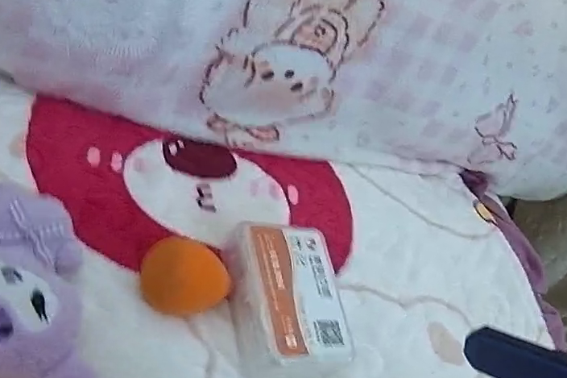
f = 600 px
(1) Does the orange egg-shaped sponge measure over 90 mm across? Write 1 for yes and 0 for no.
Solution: 0
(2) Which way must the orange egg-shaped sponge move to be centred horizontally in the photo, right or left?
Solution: right
